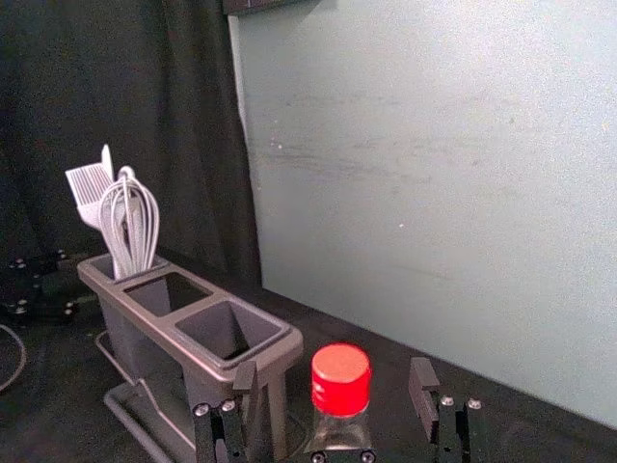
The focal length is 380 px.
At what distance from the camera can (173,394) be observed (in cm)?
37.4

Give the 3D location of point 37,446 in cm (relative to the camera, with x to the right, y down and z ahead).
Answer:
(-25.4, 20.0, 35.3)

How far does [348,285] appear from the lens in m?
0.910

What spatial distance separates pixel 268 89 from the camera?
88.9cm

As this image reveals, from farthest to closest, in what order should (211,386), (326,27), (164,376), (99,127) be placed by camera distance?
(99,127) → (326,27) → (164,376) → (211,386)

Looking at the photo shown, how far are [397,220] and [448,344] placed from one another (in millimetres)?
281

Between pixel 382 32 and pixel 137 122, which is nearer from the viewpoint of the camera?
pixel 382 32

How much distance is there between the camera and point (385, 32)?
26.65 inches

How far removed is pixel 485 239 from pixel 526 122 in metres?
0.207

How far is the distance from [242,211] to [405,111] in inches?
19.49

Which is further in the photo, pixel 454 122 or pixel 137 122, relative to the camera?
pixel 137 122

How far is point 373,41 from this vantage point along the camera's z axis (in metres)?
0.695

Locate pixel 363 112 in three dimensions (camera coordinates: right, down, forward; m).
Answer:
(0.111, -0.238, 0.751)

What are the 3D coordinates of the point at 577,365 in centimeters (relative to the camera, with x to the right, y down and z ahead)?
(45.9, 22.6, 64.0)

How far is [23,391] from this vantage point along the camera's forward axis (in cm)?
42.0

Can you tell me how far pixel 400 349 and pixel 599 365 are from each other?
1.302ft

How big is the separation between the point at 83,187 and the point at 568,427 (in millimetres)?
489

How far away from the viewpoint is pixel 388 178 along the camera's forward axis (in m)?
0.761

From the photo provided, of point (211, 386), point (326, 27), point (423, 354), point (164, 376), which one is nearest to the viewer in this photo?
point (211, 386)

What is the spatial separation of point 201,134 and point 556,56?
2.416ft

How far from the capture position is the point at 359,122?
765 mm

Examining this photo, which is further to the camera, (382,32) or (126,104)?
(126,104)

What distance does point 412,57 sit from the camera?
66.1 cm
